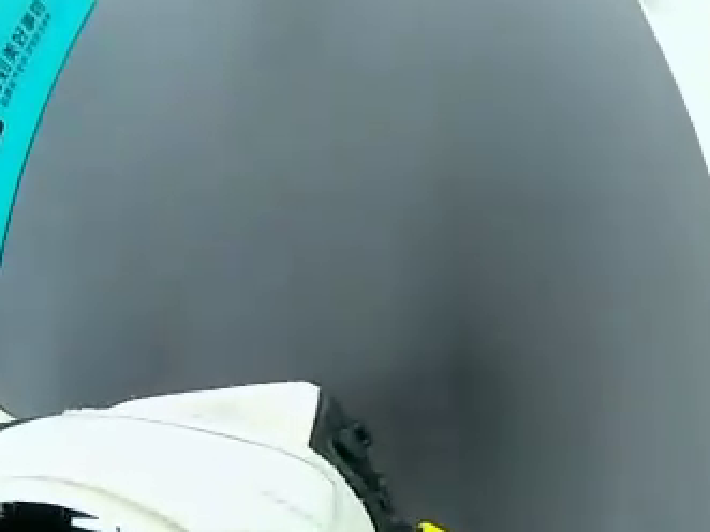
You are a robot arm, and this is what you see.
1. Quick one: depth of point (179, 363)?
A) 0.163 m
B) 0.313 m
B) 0.313 m
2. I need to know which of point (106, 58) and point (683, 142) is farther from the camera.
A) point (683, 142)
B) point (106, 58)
B) point (106, 58)
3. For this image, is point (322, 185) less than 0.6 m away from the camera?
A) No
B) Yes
B) Yes
